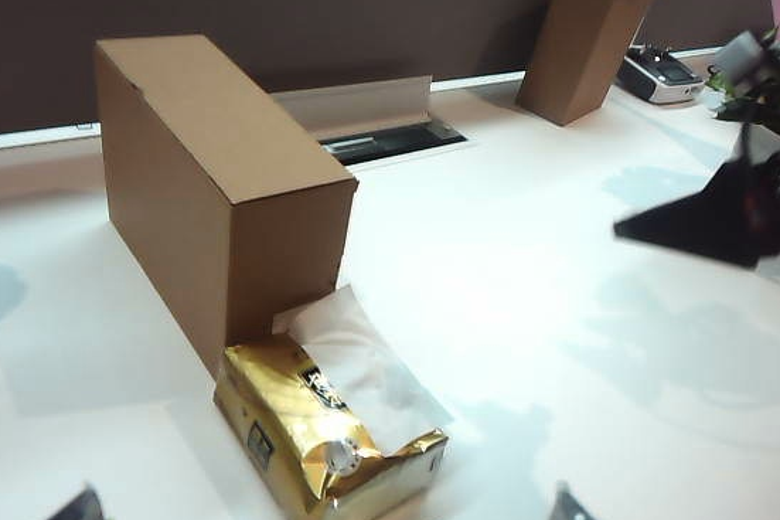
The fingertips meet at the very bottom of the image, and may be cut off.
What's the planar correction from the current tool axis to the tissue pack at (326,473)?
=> left by 0.029 m; down by 0.215 m
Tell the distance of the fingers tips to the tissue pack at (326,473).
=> ~0.297 m
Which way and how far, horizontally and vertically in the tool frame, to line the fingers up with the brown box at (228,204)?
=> left by 0.087 m; down by 0.076 m
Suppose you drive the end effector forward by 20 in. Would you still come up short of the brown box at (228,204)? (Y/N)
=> N
